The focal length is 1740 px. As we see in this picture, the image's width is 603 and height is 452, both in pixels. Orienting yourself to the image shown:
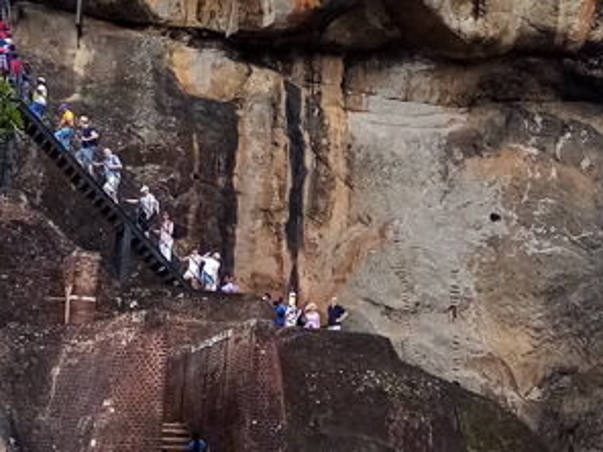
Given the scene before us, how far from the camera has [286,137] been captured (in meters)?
34.2

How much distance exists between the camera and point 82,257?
26431 millimetres

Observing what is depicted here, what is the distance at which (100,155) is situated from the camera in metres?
32.1

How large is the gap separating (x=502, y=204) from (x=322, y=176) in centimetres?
365

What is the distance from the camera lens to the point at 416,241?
3459cm

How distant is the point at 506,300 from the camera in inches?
1345

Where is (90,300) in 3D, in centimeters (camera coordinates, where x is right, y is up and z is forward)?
(-313, -111, 2634)

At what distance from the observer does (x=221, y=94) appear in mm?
34015

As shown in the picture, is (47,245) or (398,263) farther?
(398,263)

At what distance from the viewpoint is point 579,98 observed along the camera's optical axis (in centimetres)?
3586

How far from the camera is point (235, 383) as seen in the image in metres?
23.3

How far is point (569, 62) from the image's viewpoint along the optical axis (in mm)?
34839

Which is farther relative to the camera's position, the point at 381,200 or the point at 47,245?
the point at 381,200

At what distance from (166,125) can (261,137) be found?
1.90 m

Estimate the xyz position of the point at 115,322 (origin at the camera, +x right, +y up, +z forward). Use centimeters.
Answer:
(-260, -135, 2469)

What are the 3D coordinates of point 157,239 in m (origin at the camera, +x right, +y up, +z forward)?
(-2.48, -0.23, 30.49)

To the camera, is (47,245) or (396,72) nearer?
(47,245)

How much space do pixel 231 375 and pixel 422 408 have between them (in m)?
2.71

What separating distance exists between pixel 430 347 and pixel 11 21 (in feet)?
33.2

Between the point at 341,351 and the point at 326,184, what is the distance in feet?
36.3

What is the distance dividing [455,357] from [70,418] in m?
11.4
